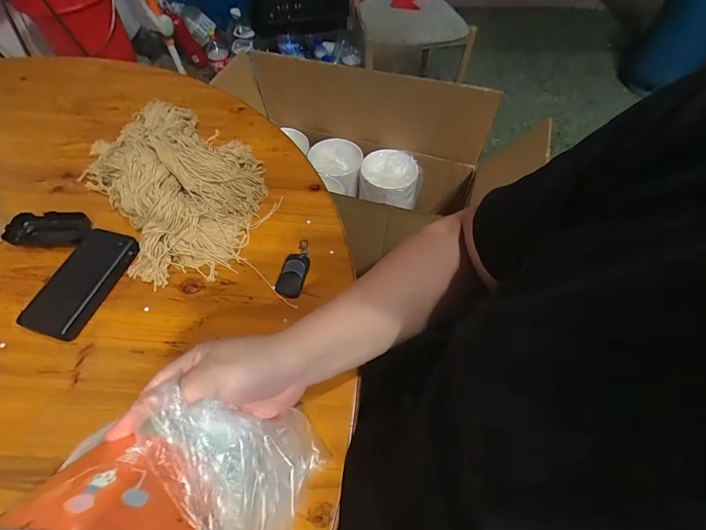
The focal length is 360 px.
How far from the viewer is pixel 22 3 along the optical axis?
1098 mm

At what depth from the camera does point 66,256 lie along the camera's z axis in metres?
0.520

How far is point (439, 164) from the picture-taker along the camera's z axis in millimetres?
1094

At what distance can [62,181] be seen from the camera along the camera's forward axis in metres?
0.603

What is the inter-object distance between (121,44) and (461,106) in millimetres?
1304

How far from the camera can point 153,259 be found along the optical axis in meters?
0.491

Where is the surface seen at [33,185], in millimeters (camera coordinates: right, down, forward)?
(-522, -129, 595)

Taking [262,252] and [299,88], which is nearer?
[262,252]

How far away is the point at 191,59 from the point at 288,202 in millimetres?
1807

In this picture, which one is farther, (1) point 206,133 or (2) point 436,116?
(2) point 436,116

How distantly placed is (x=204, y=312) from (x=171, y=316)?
0.043m

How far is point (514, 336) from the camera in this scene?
13.72 inches

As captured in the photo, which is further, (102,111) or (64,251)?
(102,111)

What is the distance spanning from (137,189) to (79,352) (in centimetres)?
22.0

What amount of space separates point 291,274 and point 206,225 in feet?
0.483

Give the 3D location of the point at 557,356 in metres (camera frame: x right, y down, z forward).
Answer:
(0.184, 0.082, 0.328)

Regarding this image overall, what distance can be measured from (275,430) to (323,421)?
2.54 inches

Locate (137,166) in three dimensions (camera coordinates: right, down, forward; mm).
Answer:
(-300, -136, 507)

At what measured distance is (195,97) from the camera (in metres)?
0.732

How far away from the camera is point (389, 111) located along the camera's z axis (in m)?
1.063

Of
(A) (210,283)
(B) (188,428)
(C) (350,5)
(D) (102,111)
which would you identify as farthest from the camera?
(C) (350,5)

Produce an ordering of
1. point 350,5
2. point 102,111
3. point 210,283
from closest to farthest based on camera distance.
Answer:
point 210,283 < point 102,111 < point 350,5

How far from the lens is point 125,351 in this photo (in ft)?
1.481
